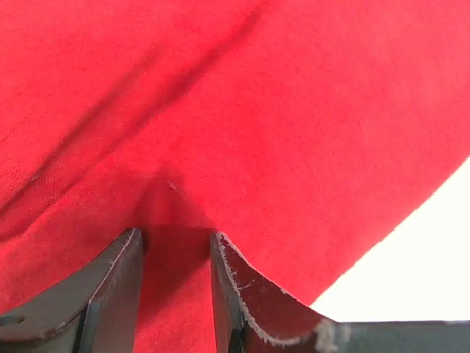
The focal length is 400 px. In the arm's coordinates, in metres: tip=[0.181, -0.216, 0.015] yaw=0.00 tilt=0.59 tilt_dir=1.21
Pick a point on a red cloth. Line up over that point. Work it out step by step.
Red cloth: pixel (276, 85)
Going straight down, the gripper lands at: (170, 229)
Gap right in the picture ≈ 0.045 m
Gap up in the picture ≈ 0.054 m
Picture right, in the arm's axes = (cos(yaw), sin(yaw)) = (cos(0.00), sin(0.00)) = (1.000, 0.000)
Picture up, in the arm's axes = (-sin(yaw), cos(yaw)) = (0.000, 1.000)
Move = gap right · picture right + gap up · picture up = 0.045 · (1.000, 0.000) + 0.054 · (0.000, 1.000) = (0.045, 0.054) m
Goal = tip + move = (0.181, -0.216) + (0.045, 0.054) = (0.226, -0.162) m
Length of the move = √(0.045² + 0.054²) = 0.070 m
Lined up already (within 0.02 m)? 0.070 ≥ 0.02, so no
